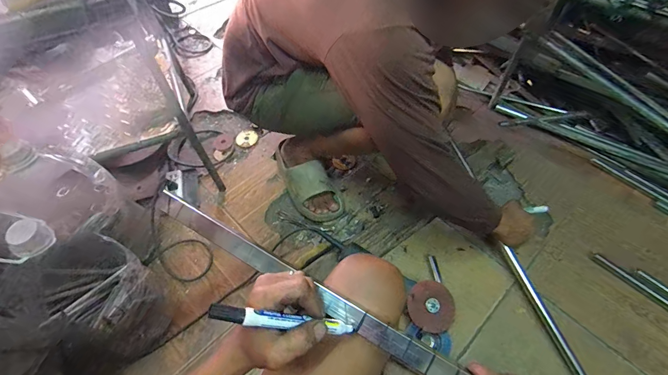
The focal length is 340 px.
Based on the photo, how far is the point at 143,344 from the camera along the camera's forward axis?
0.72 meters

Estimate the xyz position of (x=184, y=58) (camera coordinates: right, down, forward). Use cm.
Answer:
(-58.9, -50.8, 133.3)

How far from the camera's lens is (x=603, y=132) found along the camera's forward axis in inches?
43.04

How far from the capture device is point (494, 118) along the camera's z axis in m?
1.13

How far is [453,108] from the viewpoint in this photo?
1029mm

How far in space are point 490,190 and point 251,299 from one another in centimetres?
87.8

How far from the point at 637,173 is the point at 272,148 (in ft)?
3.49

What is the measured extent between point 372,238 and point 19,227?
0.66 m

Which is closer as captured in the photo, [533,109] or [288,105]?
[288,105]

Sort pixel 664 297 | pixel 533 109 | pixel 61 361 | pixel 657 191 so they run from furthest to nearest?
pixel 533 109
pixel 657 191
pixel 664 297
pixel 61 361

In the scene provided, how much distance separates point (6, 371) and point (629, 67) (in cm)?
165.2

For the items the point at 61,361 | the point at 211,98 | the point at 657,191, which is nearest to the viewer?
the point at 61,361

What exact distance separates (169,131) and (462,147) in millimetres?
838

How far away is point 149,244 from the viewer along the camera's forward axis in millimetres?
840

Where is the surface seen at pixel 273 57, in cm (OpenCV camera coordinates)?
(-12.1, -26.2, 68.5)

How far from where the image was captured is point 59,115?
0.81 metres

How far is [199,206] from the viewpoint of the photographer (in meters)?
0.93

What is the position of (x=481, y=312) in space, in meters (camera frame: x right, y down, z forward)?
(0.348, 0.296, 0.802)

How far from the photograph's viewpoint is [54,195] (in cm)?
66.8

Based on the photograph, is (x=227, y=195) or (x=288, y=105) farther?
(x=227, y=195)

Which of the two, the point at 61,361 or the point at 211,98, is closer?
the point at 61,361

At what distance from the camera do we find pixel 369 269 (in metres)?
0.44

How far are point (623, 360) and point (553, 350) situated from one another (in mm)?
125
